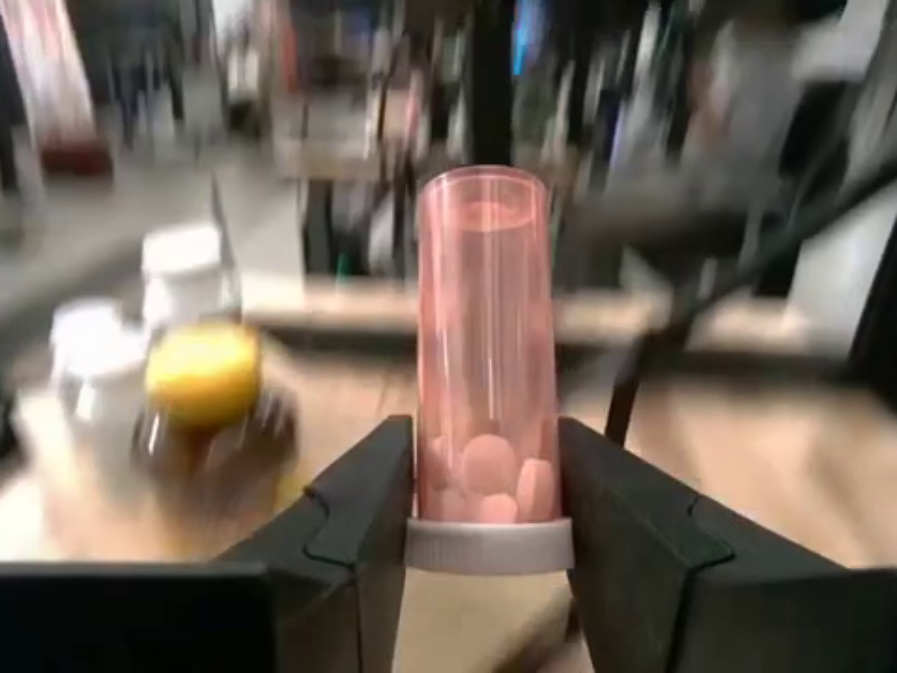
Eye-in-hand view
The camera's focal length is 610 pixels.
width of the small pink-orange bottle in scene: 2.2 cm
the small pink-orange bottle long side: 6.6 cm
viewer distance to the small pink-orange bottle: 9.5 cm
